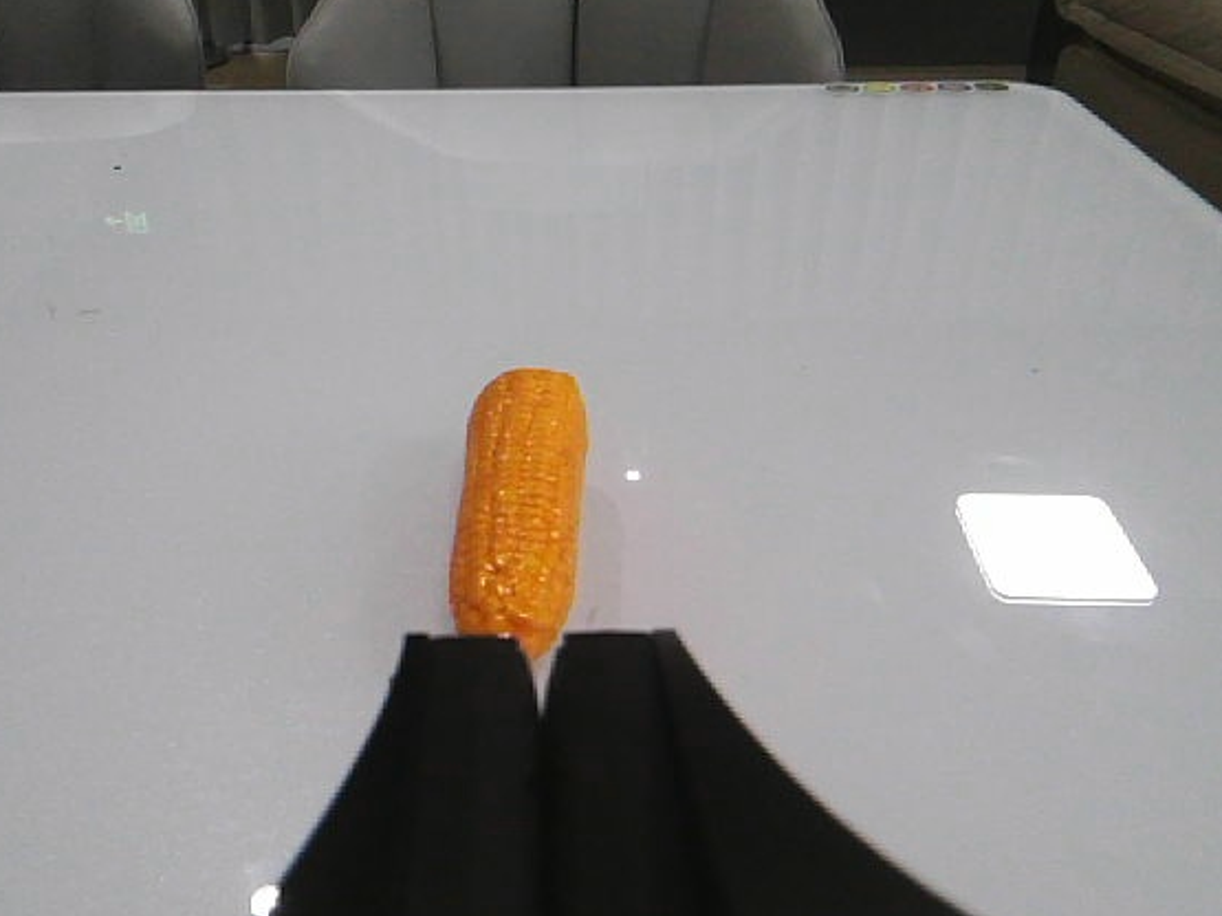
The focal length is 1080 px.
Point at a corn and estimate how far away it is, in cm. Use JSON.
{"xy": [525, 445], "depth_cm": 36.1}
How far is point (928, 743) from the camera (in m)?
0.306
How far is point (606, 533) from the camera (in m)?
0.387
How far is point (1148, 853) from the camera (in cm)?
27.4
